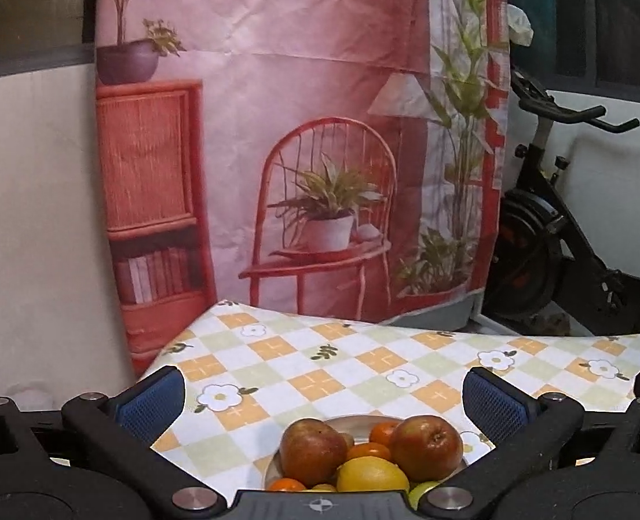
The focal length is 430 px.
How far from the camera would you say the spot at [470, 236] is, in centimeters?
Approximately 139.9 centimeters.
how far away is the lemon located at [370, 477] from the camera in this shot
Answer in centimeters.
Estimated at 32.5 centimeters.
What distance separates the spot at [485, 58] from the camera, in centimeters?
121.3 centimeters, roughly.
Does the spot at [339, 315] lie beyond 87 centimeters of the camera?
Yes
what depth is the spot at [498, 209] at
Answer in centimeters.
I'd estimate 143.9 centimeters.
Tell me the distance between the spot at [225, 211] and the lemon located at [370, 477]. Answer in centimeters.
Straight line: 70.2 centimeters.
